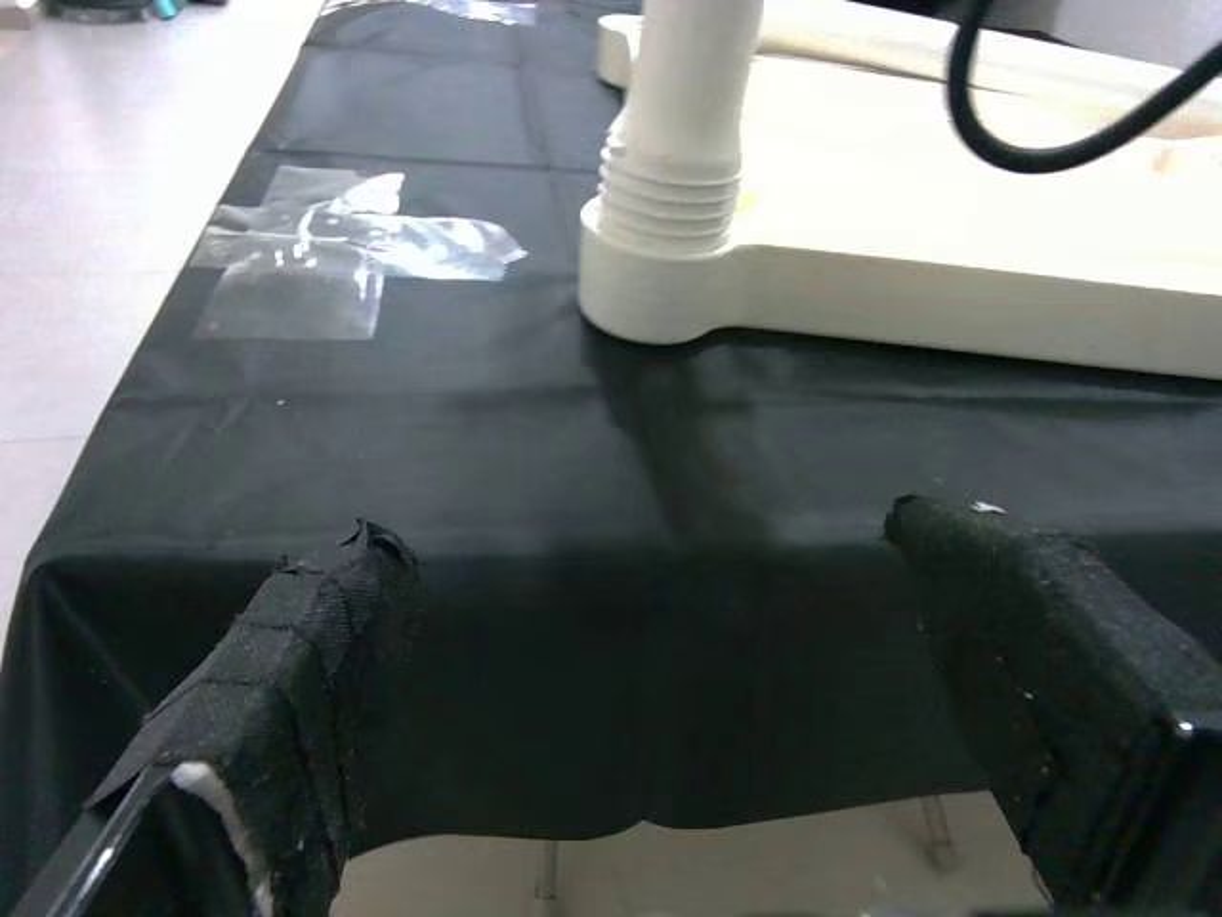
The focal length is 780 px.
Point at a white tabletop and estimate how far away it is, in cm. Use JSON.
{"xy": [915, 285], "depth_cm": 29.6}
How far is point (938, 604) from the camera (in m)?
0.092
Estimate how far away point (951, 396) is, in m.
0.287
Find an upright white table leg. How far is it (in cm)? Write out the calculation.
Pixel: (680, 94)
Opposite edges: (620, 113), (738, 132)
Size in pixels = √((738 - 620)² + (132 - 113)²) = 120 px
Real size ≈ 4.1 cm
Depth = focal length × real size / size in pixels = 780 × 4.1 / 120 = 26.6 cm
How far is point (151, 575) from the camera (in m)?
0.192
